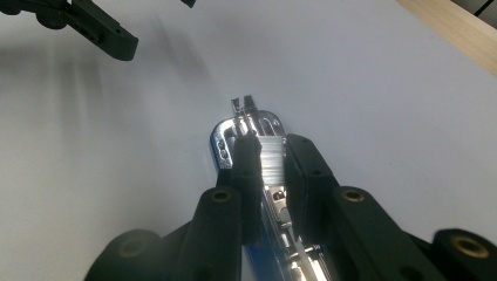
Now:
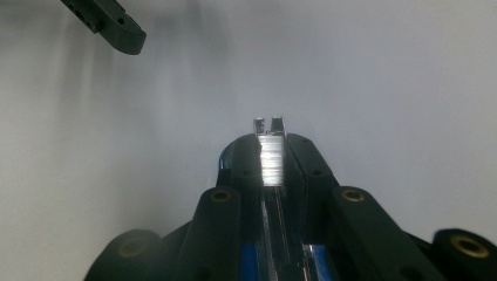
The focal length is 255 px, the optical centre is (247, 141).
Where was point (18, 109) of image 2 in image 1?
[30, 135]
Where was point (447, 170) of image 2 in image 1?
[372, 118]
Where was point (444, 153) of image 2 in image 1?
[369, 108]
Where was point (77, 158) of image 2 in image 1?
[94, 162]
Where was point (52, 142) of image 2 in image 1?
[68, 154]
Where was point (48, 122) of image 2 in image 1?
[61, 140]
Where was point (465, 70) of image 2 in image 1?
[374, 52]
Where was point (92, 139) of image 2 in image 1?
[102, 146]
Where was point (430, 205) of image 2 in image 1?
[365, 142]
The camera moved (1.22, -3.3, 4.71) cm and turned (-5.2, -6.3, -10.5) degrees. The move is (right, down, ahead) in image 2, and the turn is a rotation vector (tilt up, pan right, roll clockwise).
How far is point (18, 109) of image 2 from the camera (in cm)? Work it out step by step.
In image 1: (30, 135)
Lens distortion: small
Corrected for the turn = (30, 135) rotated by (5.2, 6.3, 10.5) degrees = (78, 79)
Shift in x = 78 - 18 = 60 px
Pixels from centre = 78 - 247 = -169 px
Depth = (focal length · move right - pixels from centre · move ahead) / shift = (255 · 1.22 - (-169) · 4.71) / 60 = (311.1 - (-795.99)) / 60 = 1107.09 / 60 = 18.5 cm
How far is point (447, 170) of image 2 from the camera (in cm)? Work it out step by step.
In image 1: (372, 118)
Lens distortion: small
Corrected for the turn = (372, 118) rotated by (5.2, 6.3, 10.5) degrees = (415, 120)
Shift in y = 120 - 170 = -50 px
Pixels from centre = 120 - 141 = -21 px
Depth = (focal length · move down - pixels from centre · move ahead) / shift = (255 · (-3.3) - (-21) · 4.71) / (-50) = (-841.5 - (-98.91)) / (-50) = -742.59 / (-50) = 14.9 cm
